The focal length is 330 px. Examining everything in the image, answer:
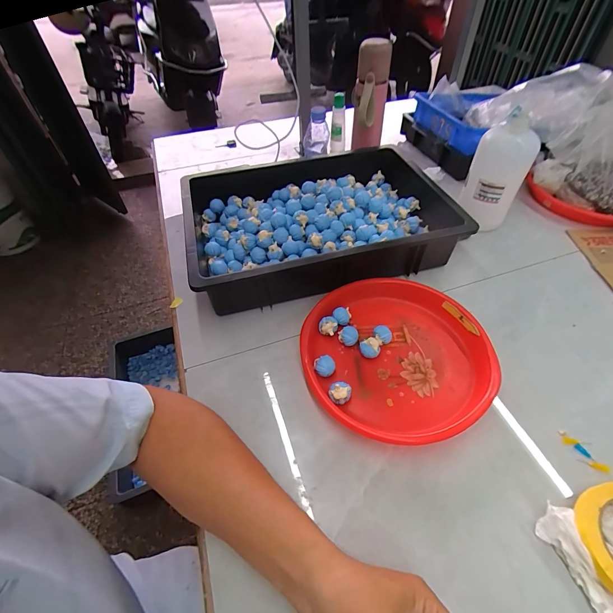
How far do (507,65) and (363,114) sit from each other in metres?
1.94

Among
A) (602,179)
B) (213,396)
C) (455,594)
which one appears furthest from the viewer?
(602,179)

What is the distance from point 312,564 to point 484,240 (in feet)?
1.97

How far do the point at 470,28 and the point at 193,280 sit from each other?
880mm

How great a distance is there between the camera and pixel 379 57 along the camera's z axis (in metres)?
0.63

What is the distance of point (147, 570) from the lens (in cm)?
46.4

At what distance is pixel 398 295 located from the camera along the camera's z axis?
0.52 metres

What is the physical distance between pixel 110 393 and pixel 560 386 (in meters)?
0.54

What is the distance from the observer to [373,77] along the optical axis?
2.071 ft

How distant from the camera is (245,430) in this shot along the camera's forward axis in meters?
0.42

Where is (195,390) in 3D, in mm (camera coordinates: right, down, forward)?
(-153, 116, 455)

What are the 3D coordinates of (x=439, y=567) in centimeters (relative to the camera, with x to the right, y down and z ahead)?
(12.8, 25.3, 31.9)

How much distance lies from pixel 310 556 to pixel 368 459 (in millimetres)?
134

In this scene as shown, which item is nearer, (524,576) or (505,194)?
(524,576)

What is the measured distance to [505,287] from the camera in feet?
1.83

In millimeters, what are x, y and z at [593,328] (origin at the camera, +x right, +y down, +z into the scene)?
(430, 32, 493)

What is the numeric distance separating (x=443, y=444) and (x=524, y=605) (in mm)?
147

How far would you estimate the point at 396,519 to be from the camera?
34.8 cm

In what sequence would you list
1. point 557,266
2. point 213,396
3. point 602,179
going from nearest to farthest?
point 213,396, point 557,266, point 602,179

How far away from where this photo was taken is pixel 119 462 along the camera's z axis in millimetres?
322

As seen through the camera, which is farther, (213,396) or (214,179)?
(214,179)

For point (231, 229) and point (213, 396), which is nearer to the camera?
point (213, 396)

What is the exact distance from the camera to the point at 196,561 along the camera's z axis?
18.18 inches
